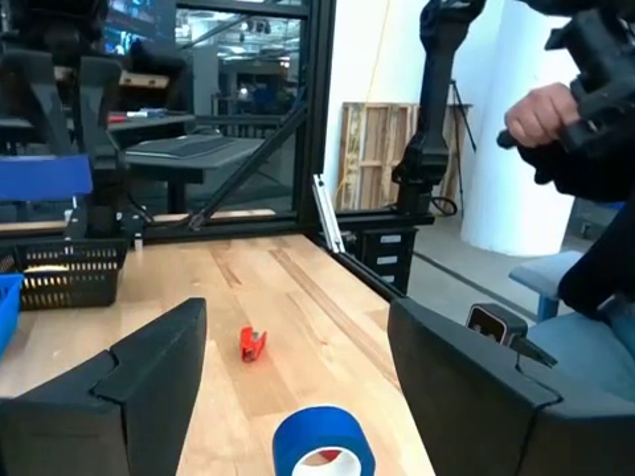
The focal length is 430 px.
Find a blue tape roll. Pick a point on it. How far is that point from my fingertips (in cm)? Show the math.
Where the fingertips would meet: pixel (296, 316), depth ≈ 11.0 cm
Blue tape roll: pixel (322, 429), depth ≈ 26.4 cm
Ahead = object depth - fingertip depth = 26.4 - 11.0 = 15.4 cm
Right of the fingertips ≈ 3.0 cm
Down from the fingertips ≈ 9.7 cm
Distance = √(ahead² + right² + down²) = √(15.4² + 3.0² + 9.7²) = 18.4 cm
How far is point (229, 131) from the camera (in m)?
3.619
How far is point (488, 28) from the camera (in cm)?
326.4
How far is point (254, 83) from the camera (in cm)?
356.4
